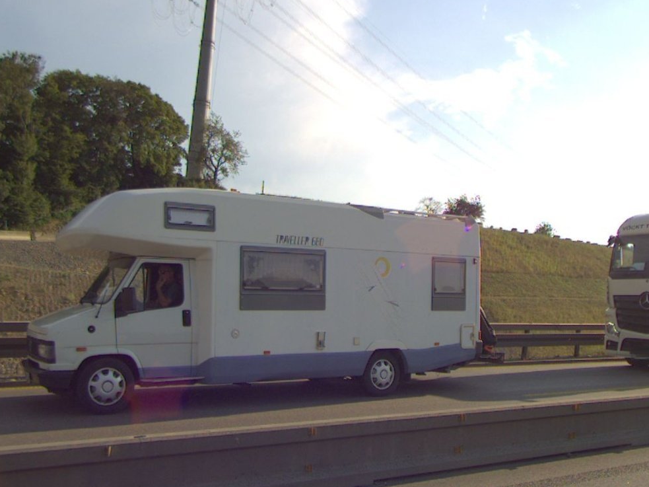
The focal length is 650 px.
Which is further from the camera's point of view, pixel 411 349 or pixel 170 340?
pixel 411 349

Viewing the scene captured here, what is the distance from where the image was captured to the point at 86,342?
25.4 ft

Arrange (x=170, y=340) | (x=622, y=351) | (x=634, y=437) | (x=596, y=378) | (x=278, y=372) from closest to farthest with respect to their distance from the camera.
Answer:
(x=634, y=437) < (x=170, y=340) < (x=278, y=372) < (x=596, y=378) < (x=622, y=351)

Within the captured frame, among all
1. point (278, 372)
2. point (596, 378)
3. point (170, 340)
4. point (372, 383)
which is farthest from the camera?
point (596, 378)

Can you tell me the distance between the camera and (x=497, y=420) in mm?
5945

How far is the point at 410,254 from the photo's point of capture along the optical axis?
10.1m

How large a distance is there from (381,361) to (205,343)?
2916 millimetres

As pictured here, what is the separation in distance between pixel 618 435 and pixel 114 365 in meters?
5.79

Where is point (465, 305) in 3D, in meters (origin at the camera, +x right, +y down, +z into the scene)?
(2.34, 1.00, 10.72)

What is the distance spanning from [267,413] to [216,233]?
7.58 ft

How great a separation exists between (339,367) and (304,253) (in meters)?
1.68

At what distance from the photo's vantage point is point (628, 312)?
15.1 meters

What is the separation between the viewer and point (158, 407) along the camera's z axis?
25.8 ft

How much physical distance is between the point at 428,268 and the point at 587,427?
4.06 meters

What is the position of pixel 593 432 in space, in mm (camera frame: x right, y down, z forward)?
(2756, 1861, 6520)

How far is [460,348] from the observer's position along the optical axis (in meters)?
10.5

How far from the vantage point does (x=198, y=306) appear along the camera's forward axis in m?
8.41

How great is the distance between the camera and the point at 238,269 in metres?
8.52

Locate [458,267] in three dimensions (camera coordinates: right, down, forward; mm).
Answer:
(2203, 401, 10707)

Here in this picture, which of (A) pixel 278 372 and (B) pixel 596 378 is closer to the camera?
(A) pixel 278 372

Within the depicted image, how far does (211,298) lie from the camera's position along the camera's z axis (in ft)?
27.6

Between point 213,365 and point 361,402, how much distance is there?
2.05 metres

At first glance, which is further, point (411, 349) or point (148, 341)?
point (411, 349)
